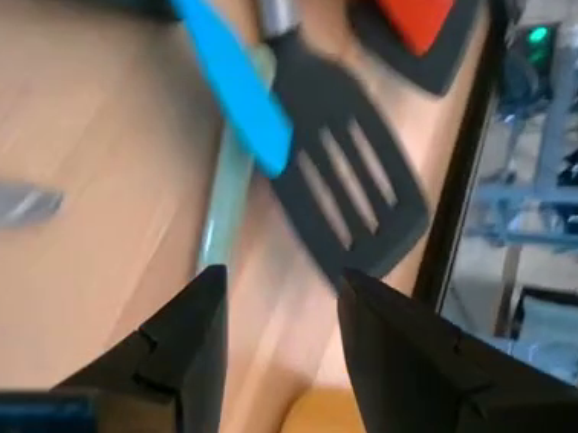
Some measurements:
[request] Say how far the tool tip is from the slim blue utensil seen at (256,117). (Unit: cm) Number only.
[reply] 9.6
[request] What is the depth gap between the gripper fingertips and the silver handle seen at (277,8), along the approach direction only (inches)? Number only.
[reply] 5.1
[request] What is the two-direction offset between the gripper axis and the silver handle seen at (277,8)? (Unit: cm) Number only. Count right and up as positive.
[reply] 0.3, 6.1
